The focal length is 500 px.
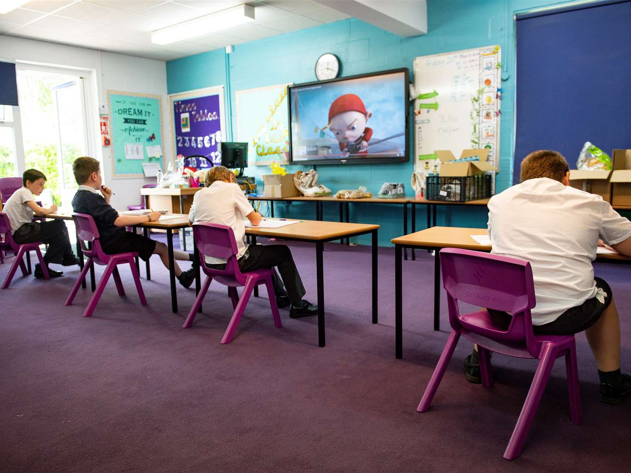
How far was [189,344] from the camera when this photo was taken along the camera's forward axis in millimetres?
2825

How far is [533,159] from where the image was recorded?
75.1 inches

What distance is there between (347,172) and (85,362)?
4282mm

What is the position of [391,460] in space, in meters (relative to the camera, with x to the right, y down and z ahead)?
(0.25, 0.75, 1.67)

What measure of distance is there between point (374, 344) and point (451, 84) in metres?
3.54

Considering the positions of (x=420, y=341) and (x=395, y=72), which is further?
(x=395, y=72)

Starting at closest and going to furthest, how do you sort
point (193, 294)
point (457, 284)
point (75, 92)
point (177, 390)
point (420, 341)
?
point (457, 284) → point (177, 390) → point (420, 341) → point (193, 294) → point (75, 92)

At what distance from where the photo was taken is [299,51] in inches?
255

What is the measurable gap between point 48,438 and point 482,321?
169 cm

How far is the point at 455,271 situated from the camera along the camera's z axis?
1.81m

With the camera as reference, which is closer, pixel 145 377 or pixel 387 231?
pixel 145 377

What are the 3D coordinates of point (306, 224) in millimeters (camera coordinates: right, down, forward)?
(-55, -78, 3217)

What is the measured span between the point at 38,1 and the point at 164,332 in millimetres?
4142

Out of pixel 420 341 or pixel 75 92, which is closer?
pixel 420 341

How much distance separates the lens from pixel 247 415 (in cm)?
200

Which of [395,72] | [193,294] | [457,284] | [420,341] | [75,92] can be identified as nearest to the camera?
[457,284]

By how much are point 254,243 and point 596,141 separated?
3321 millimetres

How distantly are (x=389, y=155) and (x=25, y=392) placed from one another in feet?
14.6

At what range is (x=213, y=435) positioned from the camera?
1.87 metres

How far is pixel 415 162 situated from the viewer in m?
5.68

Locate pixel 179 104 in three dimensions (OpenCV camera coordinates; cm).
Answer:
(-221, -214, 806)

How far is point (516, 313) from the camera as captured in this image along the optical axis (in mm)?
1669

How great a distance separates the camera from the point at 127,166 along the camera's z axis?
7755 millimetres
